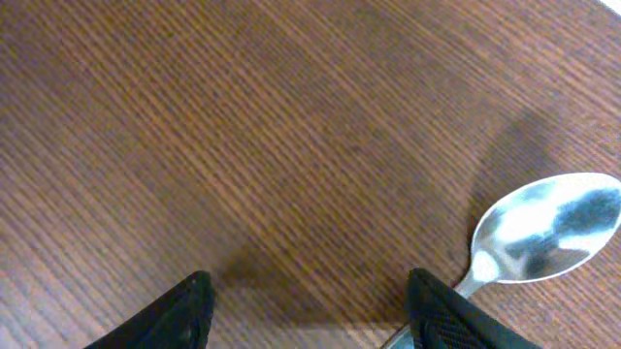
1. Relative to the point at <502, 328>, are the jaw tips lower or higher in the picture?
higher
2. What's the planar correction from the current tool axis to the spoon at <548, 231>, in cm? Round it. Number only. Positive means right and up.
(7, 1)
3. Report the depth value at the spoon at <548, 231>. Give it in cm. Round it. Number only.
10
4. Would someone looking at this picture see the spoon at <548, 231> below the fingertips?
no
